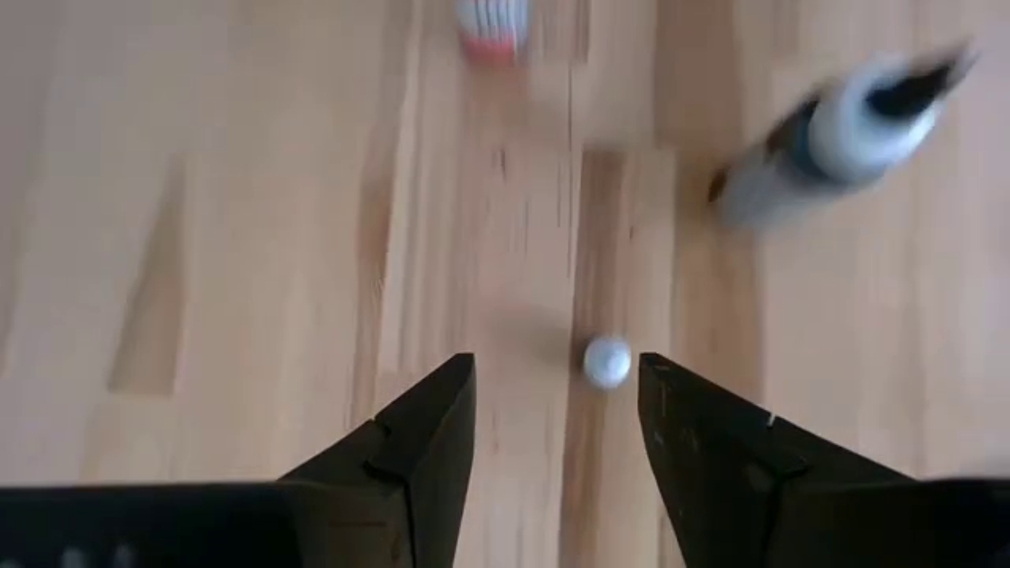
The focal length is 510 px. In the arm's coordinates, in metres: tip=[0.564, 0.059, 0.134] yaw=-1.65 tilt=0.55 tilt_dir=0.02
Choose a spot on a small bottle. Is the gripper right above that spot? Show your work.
Small bottle: pixel (860, 125)
Spot straight below the gripper: (553, 375)
Gap right in the image ≈ 0.086 m
Gap up in the image ≈ 0.070 m
Image right, in the arm's axes = (cos(yaw), sin(yaw)) = (cos(-1.65), sin(-1.65)) = (-0.079, -0.997)
Image up, in the arm's axes = (-sin(yaw), cos(yaw)) = (0.997, -0.079)
Move = gap right · image right + gap up · image up = 0.086 · (-0.079, -0.997) + 0.070 · (0.997, -0.079) = (0.063, -0.091) m
New position = tip + move = (0.564, 0.059) + (0.063, -0.091) = (0.627, -0.032) m
Distance to move = √(0.063² + (-0.091)²) = 0.111 m
Lined up (within 0.02 m)? 0.111 ≥ 0.02, so no
